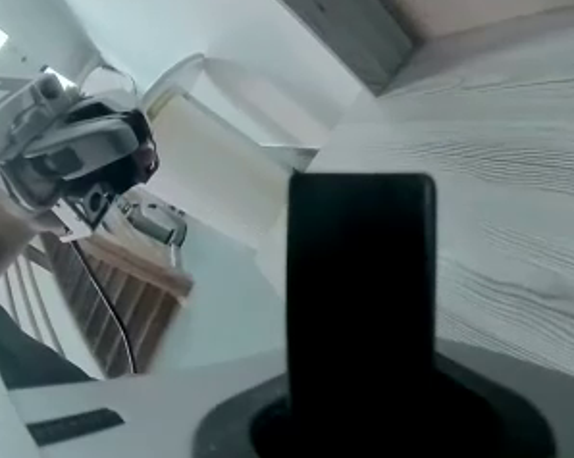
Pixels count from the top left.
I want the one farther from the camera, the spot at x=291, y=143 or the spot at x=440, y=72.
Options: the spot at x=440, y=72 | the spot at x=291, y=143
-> the spot at x=291, y=143
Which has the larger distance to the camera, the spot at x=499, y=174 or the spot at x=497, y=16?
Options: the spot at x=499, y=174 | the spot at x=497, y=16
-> the spot at x=497, y=16
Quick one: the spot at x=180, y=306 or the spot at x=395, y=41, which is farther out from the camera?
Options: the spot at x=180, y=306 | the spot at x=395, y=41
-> the spot at x=180, y=306
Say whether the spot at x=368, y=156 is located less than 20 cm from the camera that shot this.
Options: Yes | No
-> No
